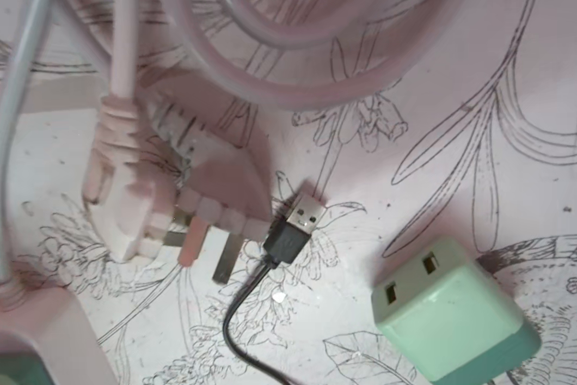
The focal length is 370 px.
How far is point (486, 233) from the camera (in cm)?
14.3
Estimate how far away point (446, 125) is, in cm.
13.0
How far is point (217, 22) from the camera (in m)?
0.127
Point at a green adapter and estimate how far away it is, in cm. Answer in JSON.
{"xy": [447, 317], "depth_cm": 13.1}
